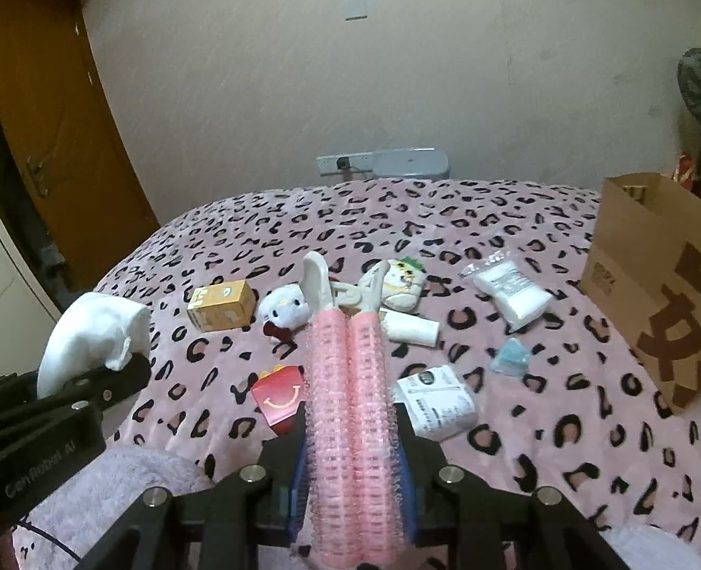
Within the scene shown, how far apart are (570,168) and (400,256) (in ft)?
3.794

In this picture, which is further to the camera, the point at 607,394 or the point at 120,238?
the point at 120,238

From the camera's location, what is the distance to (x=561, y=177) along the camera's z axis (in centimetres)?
113.9

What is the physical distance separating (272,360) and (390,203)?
16.06 inches

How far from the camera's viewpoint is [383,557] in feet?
0.219

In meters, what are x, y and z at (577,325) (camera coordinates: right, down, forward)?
(0.273, 0.040, 0.325)

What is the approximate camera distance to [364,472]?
0.265 ft

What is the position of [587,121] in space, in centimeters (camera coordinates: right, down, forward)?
(93.4, -69.1, 94.6)

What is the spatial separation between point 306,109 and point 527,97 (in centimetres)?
88.9

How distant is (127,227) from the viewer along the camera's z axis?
1.551 meters

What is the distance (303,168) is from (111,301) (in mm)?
1421

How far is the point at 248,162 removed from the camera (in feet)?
4.795

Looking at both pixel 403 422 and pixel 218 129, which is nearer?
pixel 403 422

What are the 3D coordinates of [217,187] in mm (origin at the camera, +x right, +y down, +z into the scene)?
(-695, -529, 1591)

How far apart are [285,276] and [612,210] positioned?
446 millimetres

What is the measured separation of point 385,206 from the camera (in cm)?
63.7

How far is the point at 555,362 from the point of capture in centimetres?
29.9

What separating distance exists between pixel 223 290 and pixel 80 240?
1361 mm

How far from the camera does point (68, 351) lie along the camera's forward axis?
0.102 meters

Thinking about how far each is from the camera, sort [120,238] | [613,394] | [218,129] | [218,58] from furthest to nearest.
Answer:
[120,238] > [218,129] > [218,58] > [613,394]

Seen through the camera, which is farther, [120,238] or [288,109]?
[120,238]

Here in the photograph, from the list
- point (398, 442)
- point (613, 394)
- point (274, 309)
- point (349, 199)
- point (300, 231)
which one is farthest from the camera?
point (349, 199)

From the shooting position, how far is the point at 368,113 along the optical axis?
1.209 m
